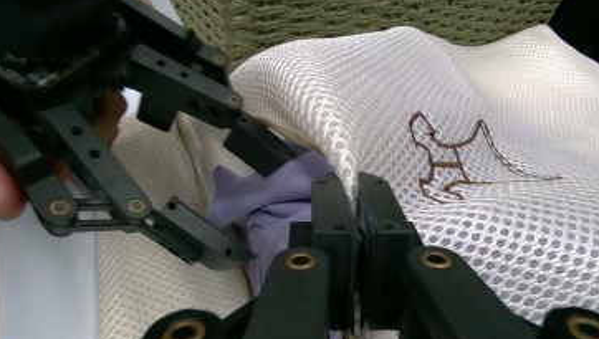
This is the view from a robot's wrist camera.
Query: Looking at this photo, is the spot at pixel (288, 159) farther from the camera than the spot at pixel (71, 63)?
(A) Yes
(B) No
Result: (A)
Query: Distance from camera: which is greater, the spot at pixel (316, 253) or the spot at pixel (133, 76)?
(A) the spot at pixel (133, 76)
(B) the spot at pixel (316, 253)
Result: (A)
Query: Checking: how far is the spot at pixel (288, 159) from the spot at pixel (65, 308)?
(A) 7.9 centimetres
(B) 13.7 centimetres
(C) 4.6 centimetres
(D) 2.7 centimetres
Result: (B)
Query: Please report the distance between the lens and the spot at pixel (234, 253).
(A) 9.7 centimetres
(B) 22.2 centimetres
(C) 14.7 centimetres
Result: (C)
